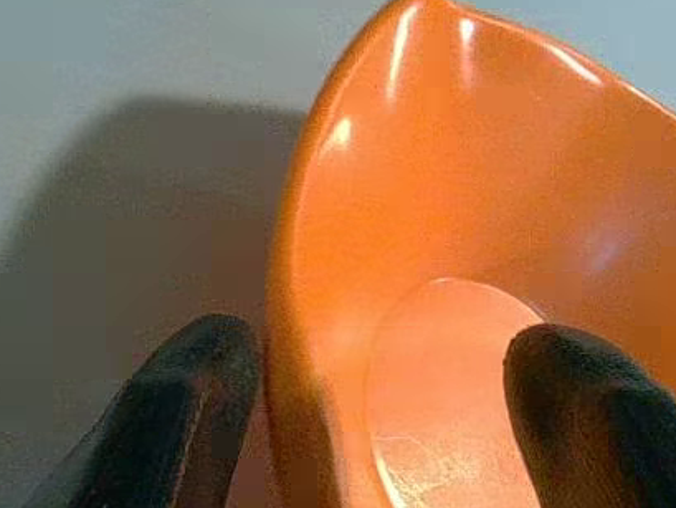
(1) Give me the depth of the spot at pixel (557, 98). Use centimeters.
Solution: 17.4 cm from the camera.
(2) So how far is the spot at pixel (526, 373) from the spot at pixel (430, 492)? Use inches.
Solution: Approximately 2.5 in.
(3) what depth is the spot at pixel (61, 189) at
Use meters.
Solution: Depth: 0.138 m.
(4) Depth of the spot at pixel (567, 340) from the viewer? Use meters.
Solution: It's 0.094 m away.
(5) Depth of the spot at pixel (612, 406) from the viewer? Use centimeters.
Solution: Approximately 7.5 cm.
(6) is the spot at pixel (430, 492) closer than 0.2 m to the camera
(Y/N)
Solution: Y
